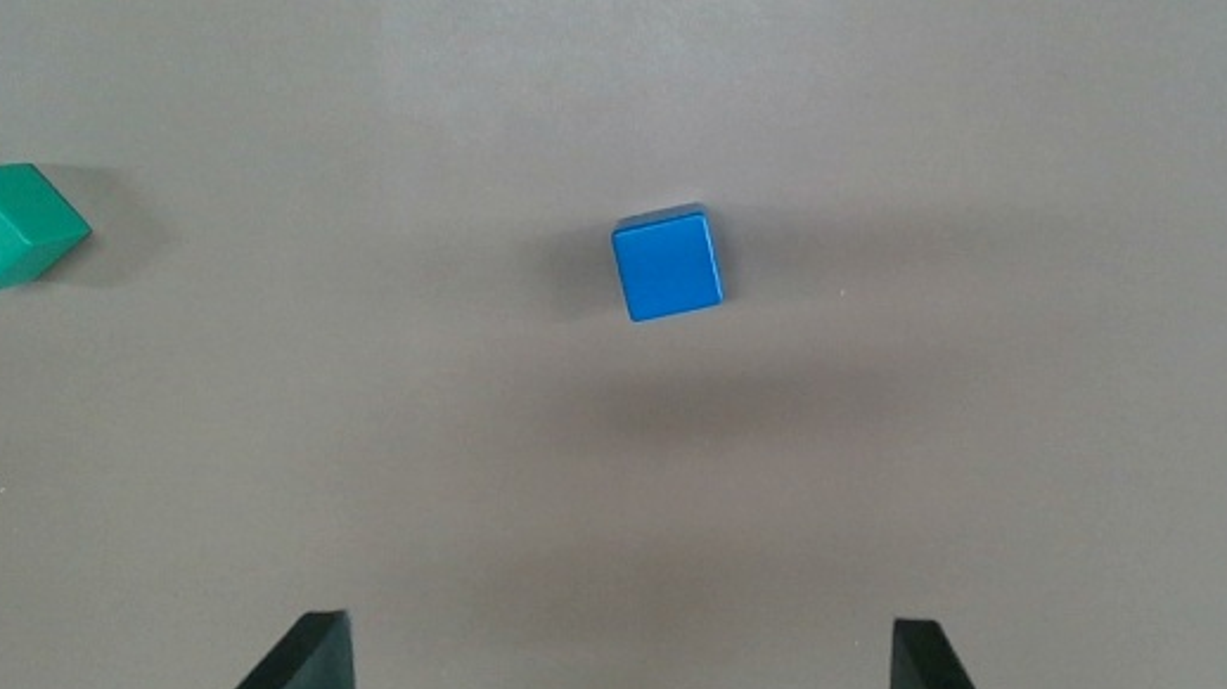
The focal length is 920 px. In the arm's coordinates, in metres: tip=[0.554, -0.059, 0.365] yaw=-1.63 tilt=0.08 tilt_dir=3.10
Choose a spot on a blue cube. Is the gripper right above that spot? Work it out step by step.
Blue cube: pixel (669, 261)
Where the gripper would land: (662, 296)
Gap right in the image: about 0.004 m
Gap up in the image: about 0.019 m
Image right, in the arm's axes = (cos(yaw), sin(yaw)) = (cos(-1.63), sin(-1.63)) = (-0.059, -0.998)
Image up, in the arm's axes = (-sin(yaw), cos(yaw)) = (0.998, -0.059)
Move = gap right * image right + gap up * image up = 0.004 * (-0.059, -0.998) + 0.019 * (0.998, -0.059) = (0.019, -0.005) m
Goal = tip + move = (0.554, -0.059) + (0.019, -0.005) = (0.573, -0.064) m
Distance to move = sqrt(0.019^2 + (-0.005)^2) = 0.01965 m
Lined up (within 0.02 m)? 0.01965 < 0.02, so yes
